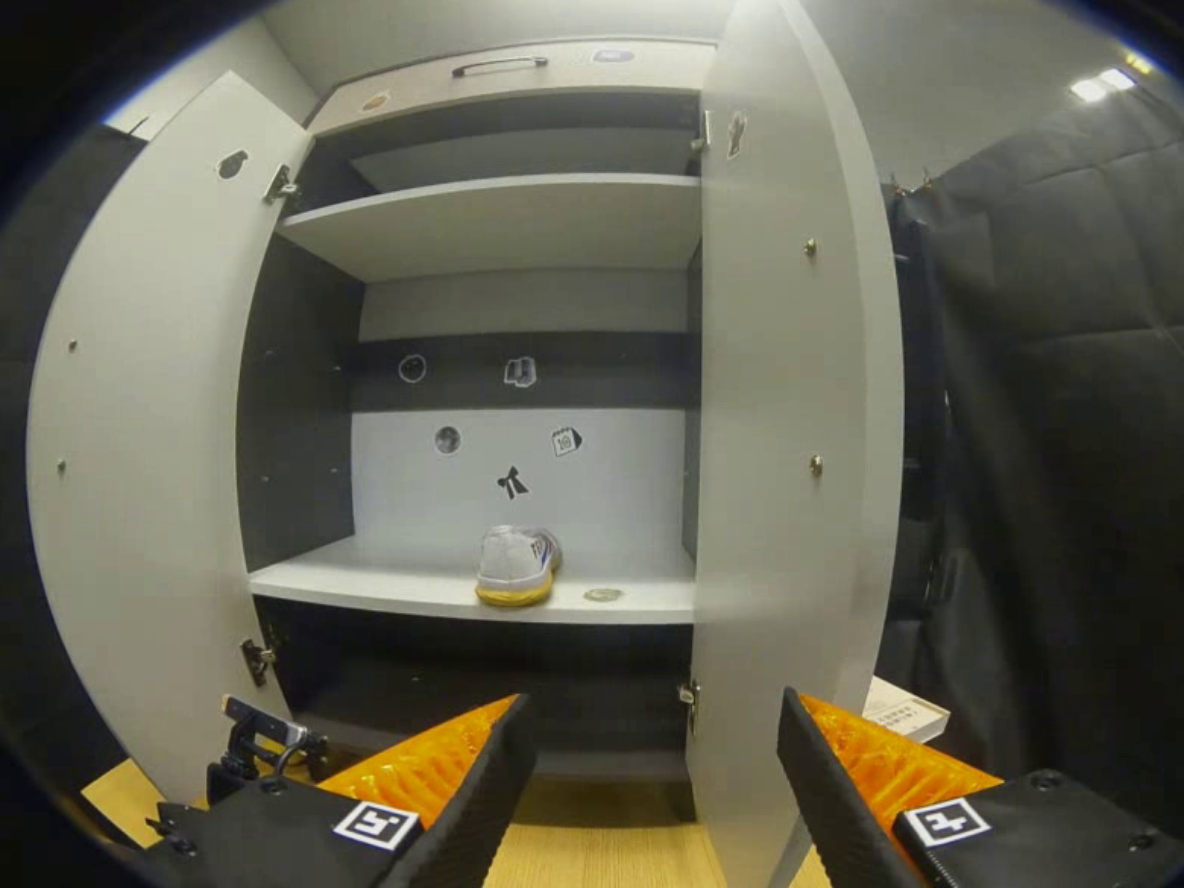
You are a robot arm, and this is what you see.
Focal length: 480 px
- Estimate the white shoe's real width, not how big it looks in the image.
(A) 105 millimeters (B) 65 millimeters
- B
